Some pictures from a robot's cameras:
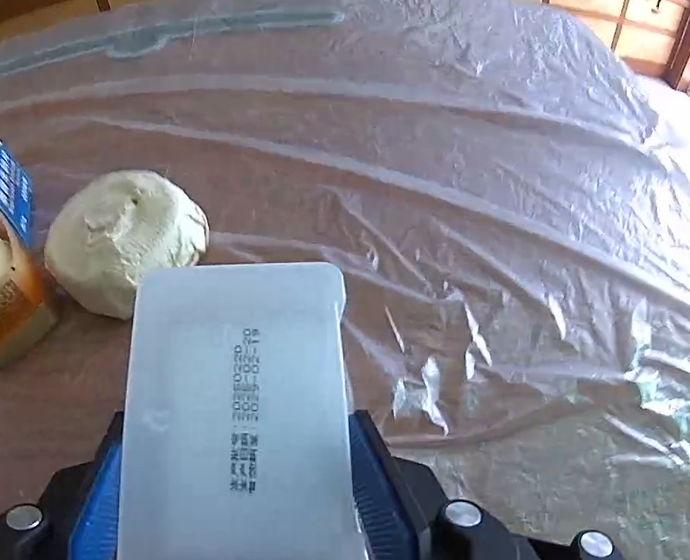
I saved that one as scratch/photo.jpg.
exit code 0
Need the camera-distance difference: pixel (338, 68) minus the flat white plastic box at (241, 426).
0.141 m
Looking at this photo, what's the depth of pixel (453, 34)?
0.276 m
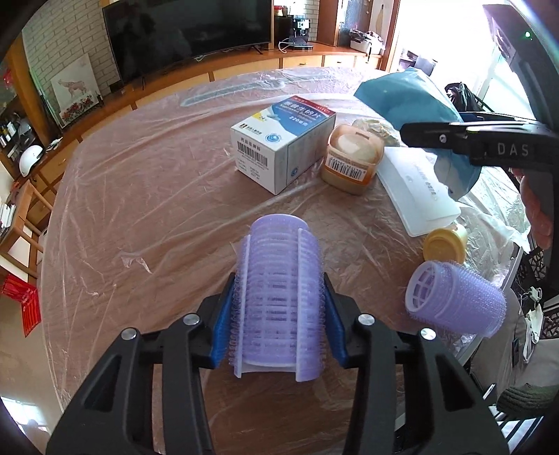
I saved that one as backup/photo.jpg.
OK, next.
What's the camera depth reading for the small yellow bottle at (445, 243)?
0.115 m
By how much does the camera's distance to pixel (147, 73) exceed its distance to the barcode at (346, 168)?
0.883 m
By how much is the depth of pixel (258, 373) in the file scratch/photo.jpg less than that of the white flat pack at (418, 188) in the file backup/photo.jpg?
0.032 m
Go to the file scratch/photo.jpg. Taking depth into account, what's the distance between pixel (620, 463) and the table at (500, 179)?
0.124 m
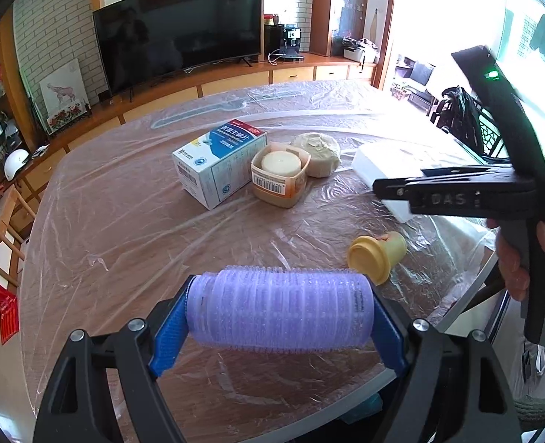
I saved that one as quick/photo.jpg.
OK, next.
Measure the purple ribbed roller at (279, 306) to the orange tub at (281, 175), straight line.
0.119 m
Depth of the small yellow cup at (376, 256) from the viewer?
0.137 m
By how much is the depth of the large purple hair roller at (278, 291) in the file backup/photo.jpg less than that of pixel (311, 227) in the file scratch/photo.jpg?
0.089 m
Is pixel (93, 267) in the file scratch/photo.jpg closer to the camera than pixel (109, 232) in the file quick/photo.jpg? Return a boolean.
true
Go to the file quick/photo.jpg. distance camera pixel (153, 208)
0.197 m
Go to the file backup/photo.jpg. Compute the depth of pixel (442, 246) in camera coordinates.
0.118 m
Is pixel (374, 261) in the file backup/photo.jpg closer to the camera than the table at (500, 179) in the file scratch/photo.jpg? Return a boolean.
true
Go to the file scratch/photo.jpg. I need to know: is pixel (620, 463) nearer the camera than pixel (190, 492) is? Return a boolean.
false
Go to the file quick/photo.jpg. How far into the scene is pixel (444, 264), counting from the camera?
0.160 m
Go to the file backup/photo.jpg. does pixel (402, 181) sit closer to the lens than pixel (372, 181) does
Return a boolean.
true
